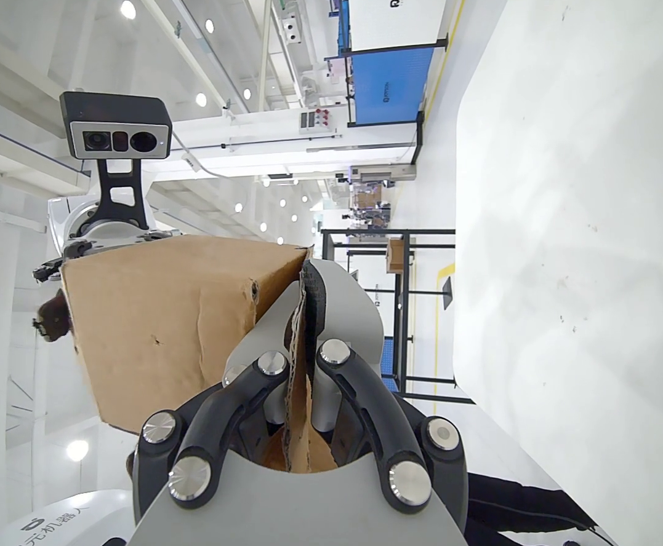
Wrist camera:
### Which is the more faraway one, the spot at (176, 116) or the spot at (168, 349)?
The spot at (176, 116), it's more distant.

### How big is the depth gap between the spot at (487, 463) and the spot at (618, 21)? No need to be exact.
Just about 1678 millimeters.

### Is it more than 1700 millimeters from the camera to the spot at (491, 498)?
No.

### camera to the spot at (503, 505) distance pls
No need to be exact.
Around 831 millimeters.

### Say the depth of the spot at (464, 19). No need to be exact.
About 2380 millimeters.

